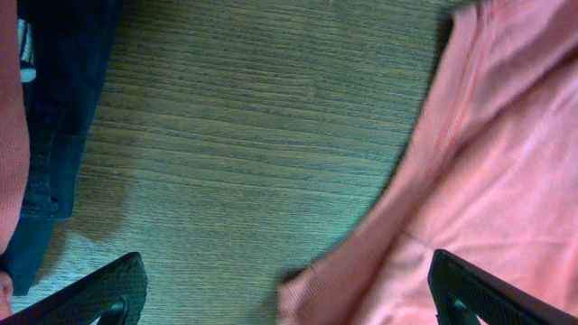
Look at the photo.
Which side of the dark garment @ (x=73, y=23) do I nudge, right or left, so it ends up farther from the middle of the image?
right

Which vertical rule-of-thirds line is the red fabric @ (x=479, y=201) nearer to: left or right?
right

